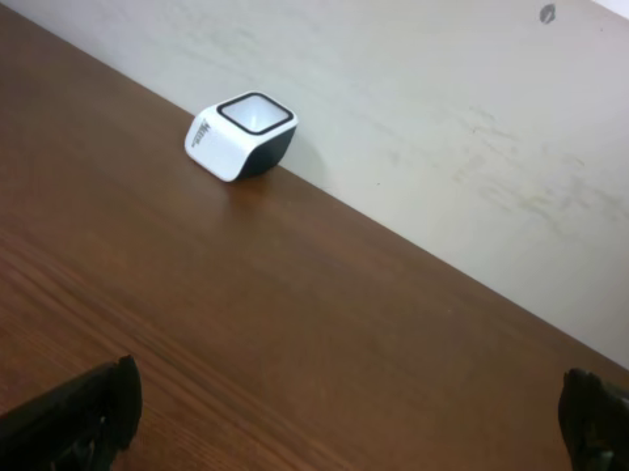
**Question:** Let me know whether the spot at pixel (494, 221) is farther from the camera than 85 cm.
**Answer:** no

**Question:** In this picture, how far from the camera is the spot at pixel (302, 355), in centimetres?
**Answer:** approximately 35.0 cm

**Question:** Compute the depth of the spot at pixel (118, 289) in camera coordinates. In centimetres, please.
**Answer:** approximately 32.9 cm

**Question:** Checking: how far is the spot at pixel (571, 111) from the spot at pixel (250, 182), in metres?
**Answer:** approximately 0.416 m

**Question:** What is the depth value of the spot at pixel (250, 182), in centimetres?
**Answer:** approximately 56.8 cm

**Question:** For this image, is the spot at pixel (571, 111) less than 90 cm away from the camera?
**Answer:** yes

